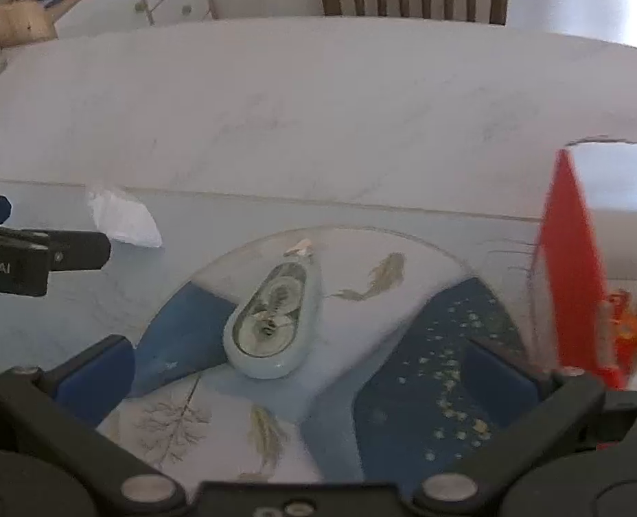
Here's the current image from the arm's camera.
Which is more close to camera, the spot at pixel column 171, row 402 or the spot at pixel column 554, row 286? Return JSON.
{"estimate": "spot at pixel column 554, row 286"}
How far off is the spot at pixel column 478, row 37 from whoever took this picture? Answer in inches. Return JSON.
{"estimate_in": 19.6}
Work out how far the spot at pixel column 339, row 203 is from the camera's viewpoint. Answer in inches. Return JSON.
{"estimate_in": 14.7}
